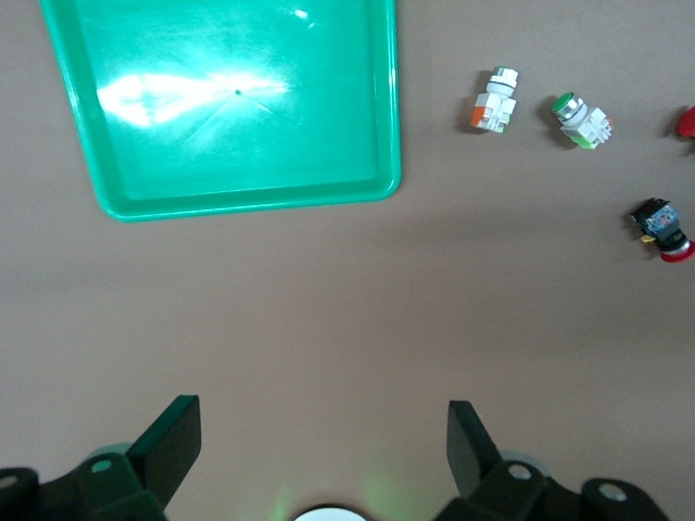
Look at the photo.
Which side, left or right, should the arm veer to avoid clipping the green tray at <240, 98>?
right
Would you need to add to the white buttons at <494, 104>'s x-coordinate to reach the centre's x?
no
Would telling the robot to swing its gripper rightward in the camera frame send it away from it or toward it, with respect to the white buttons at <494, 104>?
toward it
